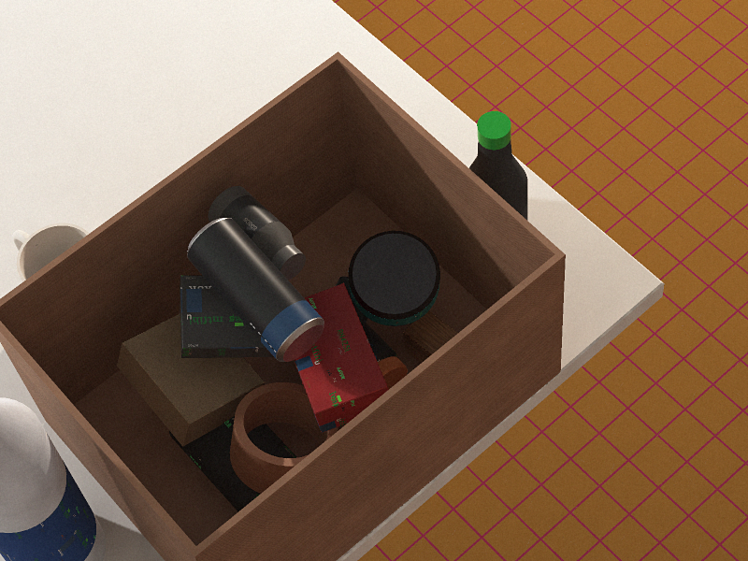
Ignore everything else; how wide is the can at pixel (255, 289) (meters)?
0.05 metres
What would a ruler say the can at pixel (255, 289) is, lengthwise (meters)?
0.14 metres
